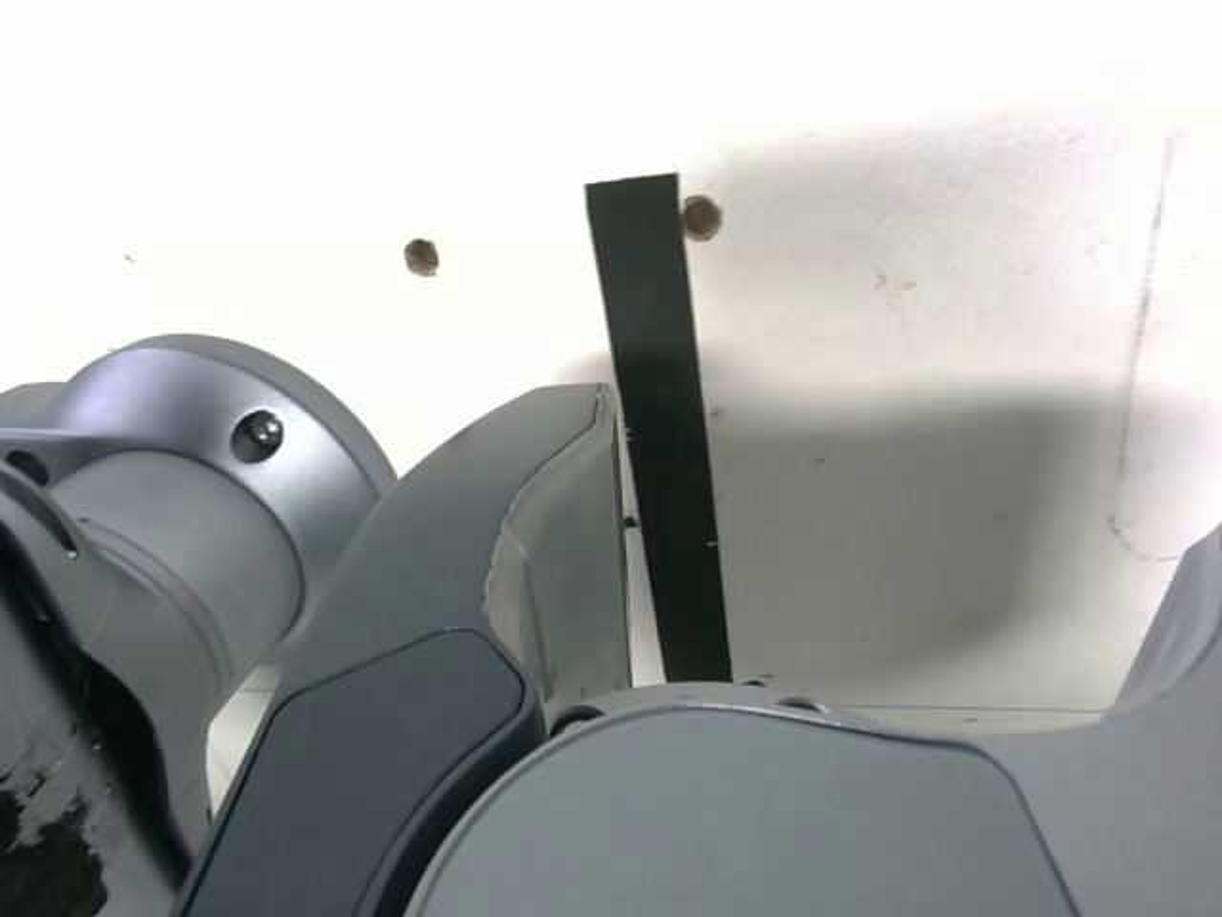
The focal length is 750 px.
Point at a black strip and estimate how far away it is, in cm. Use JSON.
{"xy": [634, 214], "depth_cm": 15.9}
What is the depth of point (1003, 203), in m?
0.146
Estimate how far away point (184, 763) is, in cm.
15.3
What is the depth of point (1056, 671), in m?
0.197
